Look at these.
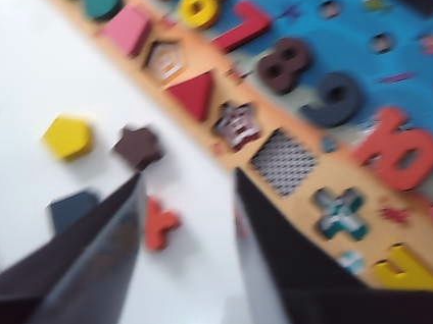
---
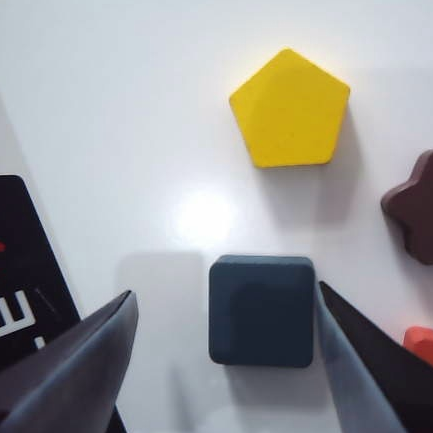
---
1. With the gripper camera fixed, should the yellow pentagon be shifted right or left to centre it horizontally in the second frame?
left
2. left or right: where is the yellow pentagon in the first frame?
left
